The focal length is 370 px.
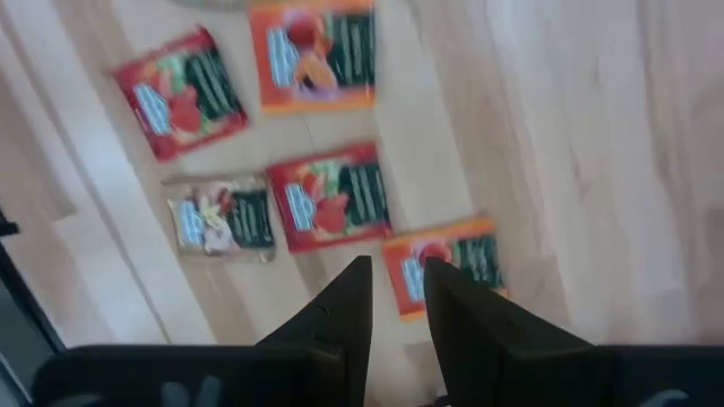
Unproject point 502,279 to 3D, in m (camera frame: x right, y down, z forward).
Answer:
(0.096, 0.052, 0.254)

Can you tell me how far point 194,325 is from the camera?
0.295 metres

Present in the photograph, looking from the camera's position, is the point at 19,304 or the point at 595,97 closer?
the point at 595,97

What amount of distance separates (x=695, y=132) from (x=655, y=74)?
4.3cm

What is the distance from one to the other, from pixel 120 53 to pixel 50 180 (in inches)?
4.52

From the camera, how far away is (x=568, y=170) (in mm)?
229

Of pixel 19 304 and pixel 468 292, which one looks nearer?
pixel 468 292

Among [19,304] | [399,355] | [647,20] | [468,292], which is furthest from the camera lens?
[19,304]

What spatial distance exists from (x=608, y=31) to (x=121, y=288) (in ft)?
1.249

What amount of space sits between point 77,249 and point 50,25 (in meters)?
0.161

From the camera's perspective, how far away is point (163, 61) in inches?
9.29

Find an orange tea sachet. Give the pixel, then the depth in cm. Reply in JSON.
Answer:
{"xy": [410, 276], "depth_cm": 25.9}

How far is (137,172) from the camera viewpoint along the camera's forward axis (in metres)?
0.263

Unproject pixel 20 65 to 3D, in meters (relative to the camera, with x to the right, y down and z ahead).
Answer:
(-0.235, -0.096, 0.251)

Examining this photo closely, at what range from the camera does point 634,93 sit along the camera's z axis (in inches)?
8.35

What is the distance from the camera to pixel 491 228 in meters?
0.244

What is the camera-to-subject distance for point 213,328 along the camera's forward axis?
0.293 meters

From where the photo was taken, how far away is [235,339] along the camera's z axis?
294 mm
